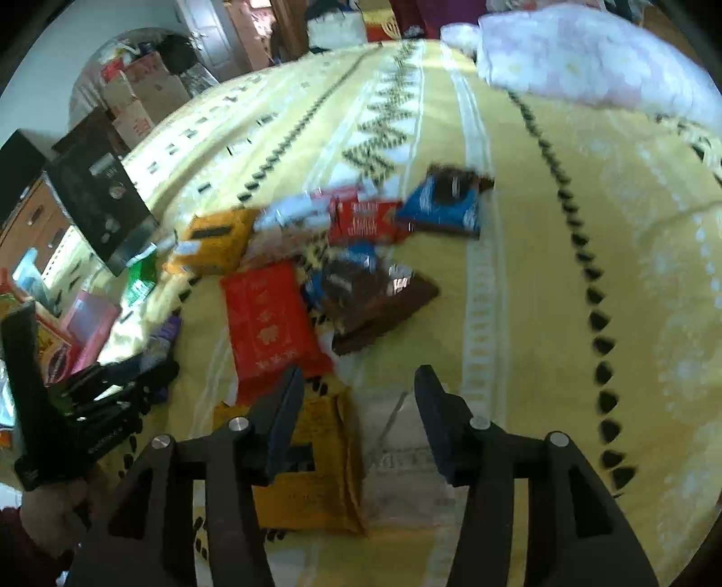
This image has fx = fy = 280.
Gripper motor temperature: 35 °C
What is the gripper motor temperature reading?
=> The gripper motor temperature is 35 °C.
Hey, which is nearer the camera, pixel (182, 100) or the orange packet seen at (316, 488)?
=> orange packet seen at (316, 488)
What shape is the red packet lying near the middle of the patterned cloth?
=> The red packet is roughly rectangular.
How far is pixel (554, 142) from where the picture was taken? [meters] No need to be exact.
=> 0.23
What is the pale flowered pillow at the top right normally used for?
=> It is normally used for resting your head on when lying down.
Of pixel (345, 128) and pixel (244, 135), which sits deeper in the scene?
=> pixel (244, 135)
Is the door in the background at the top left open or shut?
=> The door at the top left looks open.
How far away does pixel (253, 182) sit from the point where this was shot? [meters] No need to be exact.
=> 0.29
